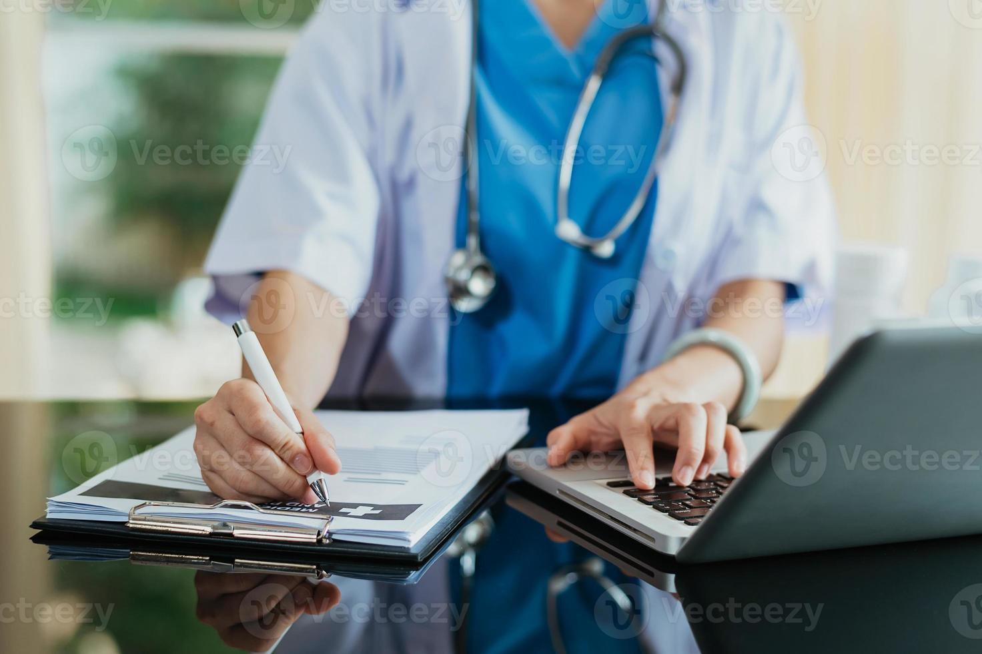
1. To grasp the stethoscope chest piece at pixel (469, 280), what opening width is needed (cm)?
5.4 cm.
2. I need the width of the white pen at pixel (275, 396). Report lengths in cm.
1.0 cm.
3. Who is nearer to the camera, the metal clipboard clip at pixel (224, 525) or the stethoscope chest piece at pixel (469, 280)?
The metal clipboard clip.
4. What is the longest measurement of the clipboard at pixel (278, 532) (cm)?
29.4 cm.
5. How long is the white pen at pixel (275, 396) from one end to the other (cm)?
13.6 cm.
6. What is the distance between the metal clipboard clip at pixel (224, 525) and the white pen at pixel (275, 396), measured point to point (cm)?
9.6 cm.
